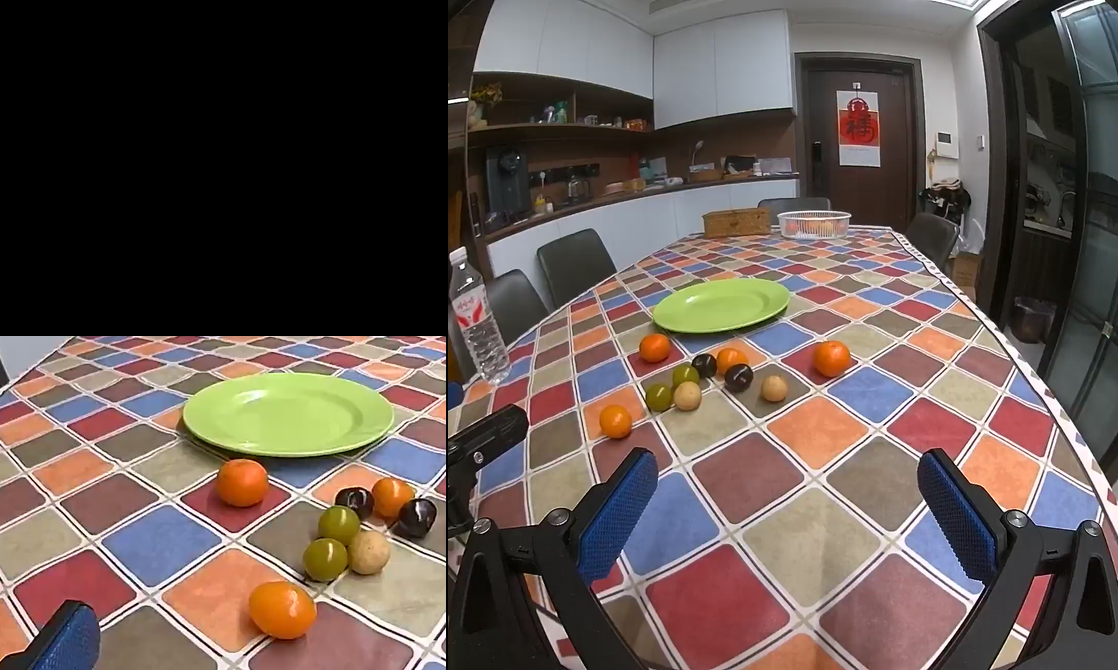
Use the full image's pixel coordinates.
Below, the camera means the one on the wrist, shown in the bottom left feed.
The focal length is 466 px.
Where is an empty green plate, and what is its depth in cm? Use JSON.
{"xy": [289, 414], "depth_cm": 51.2}
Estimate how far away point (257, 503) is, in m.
0.369
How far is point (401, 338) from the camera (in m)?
0.872
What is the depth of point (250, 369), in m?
0.672
